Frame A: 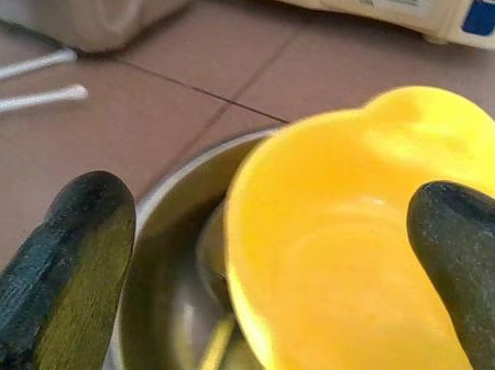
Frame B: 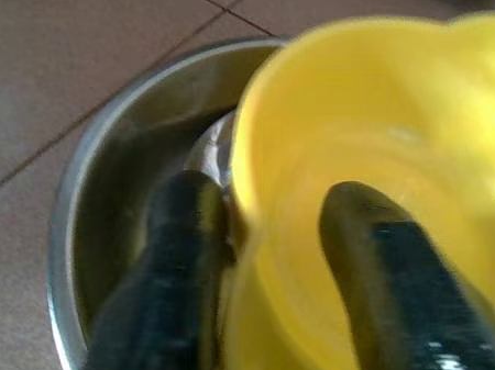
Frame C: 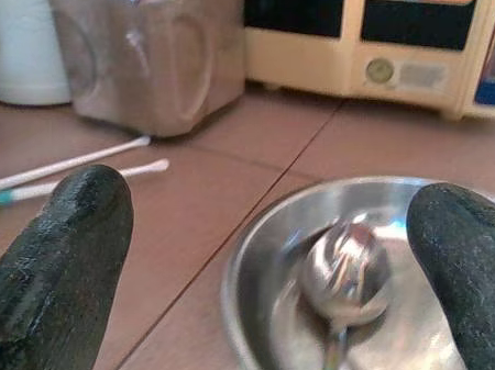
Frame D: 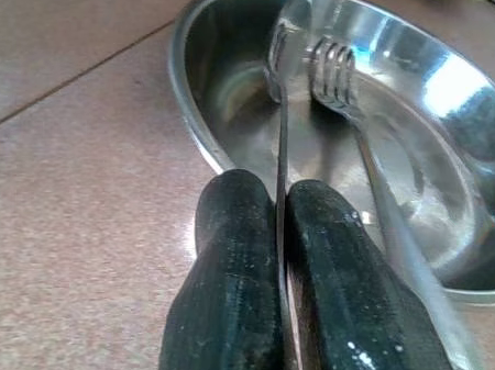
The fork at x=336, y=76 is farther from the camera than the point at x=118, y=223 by 7.4cm.
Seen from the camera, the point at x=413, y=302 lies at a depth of 6.3cm.
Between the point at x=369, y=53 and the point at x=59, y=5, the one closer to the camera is the point at x=59, y=5.
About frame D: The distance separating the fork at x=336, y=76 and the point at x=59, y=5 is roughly 12.7cm.
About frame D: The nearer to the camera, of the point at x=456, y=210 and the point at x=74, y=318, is the point at x=74, y=318.
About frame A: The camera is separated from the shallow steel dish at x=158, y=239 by 15.8cm.
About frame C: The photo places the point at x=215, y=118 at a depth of 36.0cm.
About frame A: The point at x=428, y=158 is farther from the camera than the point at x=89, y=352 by 9.4cm.
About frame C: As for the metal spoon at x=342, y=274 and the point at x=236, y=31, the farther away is the point at x=236, y=31.
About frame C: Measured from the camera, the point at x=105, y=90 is 31.5cm away.
